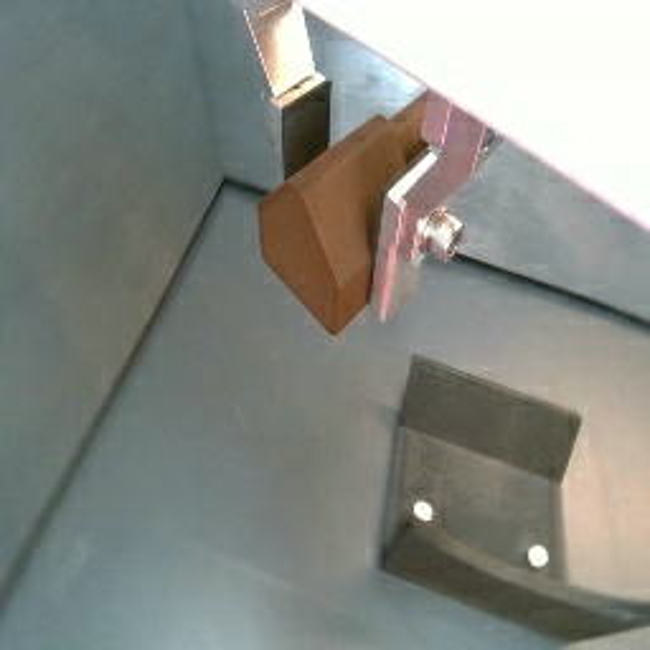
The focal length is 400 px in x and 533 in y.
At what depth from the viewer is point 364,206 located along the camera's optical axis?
0.13 m

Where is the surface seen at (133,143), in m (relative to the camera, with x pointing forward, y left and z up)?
(0.322, 0.150, 0.113)

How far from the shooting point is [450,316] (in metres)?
0.35

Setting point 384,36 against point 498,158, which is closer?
point 384,36

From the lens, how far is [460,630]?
24.2cm

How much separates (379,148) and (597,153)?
0.08 meters

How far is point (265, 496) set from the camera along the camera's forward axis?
26.9 cm

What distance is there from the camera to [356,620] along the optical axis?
0.787 feet

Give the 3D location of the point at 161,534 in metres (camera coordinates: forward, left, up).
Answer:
(0.253, 0.100, -0.099)

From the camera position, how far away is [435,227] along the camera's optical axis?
112 mm

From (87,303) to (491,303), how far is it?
33.3 centimetres

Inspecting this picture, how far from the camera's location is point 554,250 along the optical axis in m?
0.36

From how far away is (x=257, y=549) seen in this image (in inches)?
9.97

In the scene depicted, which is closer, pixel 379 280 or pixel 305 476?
pixel 379 280

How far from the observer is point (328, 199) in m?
0.12

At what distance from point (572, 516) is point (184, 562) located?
266 millimetres

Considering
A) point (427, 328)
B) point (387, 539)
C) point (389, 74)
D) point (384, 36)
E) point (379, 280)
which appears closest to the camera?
point (384, 36)

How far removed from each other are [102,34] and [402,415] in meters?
0.32

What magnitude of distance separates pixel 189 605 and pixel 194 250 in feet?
0.72

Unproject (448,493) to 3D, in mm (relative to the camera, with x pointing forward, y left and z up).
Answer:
(272, -90, -86)

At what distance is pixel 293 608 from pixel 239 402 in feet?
0.37

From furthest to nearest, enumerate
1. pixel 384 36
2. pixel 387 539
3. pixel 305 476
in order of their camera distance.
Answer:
pixel 305 476
pixel 387 539
pixel 384 36

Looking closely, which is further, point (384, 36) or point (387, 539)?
point (387, 539)
